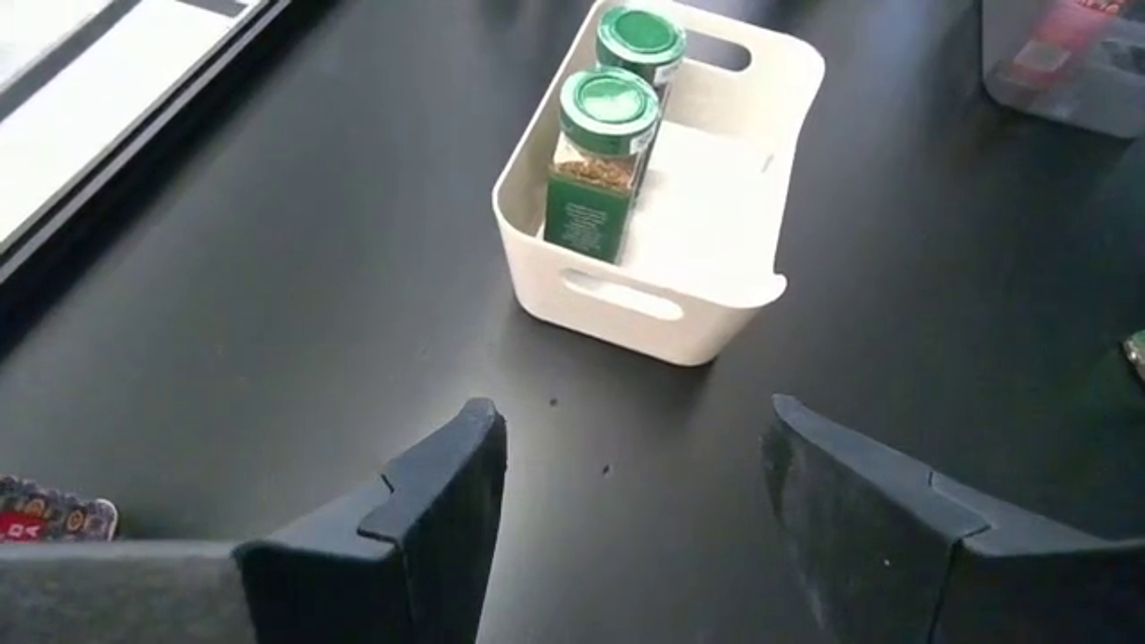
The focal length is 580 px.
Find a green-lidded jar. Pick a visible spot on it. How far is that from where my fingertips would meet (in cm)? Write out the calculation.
Where the fingertips would meet: pixel (631, 429), depth ~ 11.0 cm
Green-lidded jar: pixel (610, 104), depth ~ 25.4 cm
Forward = object depth - fingertip depth = 25.4 - 11.0 = 14.4 cm
Right of the fingertips ~ 0.4 cm
Down from the fingertips ~ -11.7 cm
Straight-line distance = sqrt(forward**2 + right**2 + down**2) = sqrt(14.4**2 + 0.4**2 + (-11.7)**2) = 18.6 cm
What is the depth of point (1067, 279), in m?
0.376
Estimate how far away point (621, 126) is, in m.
0.249
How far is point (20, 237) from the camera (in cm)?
30.8
